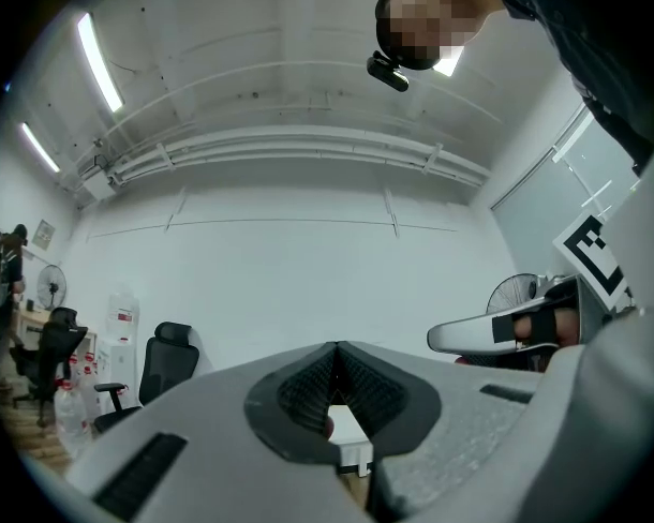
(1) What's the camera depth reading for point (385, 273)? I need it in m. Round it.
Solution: 1.4
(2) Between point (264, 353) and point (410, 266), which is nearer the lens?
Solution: point (264, 353)
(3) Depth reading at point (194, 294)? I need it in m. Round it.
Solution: 1.2
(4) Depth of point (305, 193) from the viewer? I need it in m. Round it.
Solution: 1.7
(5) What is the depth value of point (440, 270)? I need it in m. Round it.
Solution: 1.4
